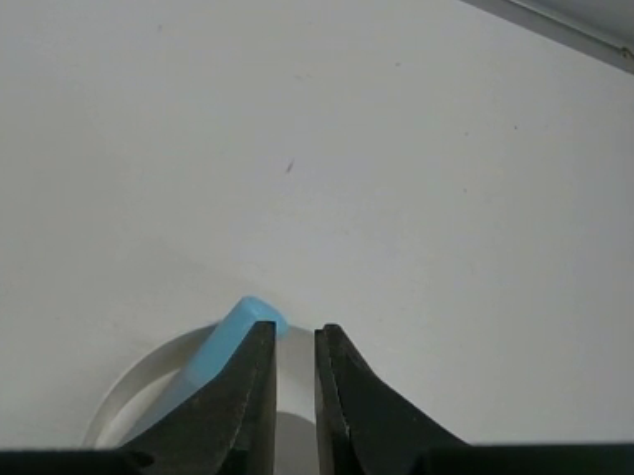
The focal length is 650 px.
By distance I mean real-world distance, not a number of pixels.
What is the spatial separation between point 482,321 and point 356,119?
0.17 m

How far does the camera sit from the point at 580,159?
51.9 cm

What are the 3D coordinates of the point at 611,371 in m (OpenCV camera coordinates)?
(0.203, 0.092, 0.448)

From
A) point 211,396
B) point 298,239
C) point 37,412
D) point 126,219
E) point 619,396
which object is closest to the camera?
point 211,396

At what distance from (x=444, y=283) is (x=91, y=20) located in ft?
0.97

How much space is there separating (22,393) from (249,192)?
17.7 cm

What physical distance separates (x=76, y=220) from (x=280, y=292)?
0.417 ft

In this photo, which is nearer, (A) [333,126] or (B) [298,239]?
(B) [298,239]

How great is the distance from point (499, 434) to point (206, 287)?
7.96 inches

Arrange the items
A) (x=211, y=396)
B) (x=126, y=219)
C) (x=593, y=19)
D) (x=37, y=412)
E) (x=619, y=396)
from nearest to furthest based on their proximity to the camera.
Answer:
1. (x=211, y=396)
2. (x=37, y=412)
3. (x=126, y=219)
4. (x=619, y=396)
5. (x=593, y=19)

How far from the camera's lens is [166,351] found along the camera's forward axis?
0.910ft

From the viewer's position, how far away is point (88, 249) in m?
0.37

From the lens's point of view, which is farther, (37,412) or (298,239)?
(298,239)

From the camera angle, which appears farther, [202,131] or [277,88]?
[277,88]

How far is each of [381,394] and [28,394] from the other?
28.8 cm

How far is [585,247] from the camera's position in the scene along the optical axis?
485mm

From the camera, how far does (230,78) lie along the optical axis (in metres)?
0.45

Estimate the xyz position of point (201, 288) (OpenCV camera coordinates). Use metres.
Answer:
(-0.068, 0.030, 0.383)

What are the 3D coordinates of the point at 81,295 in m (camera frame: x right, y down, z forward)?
(-0.131, 0.032, 0.361)

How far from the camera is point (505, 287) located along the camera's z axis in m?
0.45

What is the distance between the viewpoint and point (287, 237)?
16.29 inches

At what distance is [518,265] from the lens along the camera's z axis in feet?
1.51

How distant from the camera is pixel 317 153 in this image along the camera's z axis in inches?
17.56
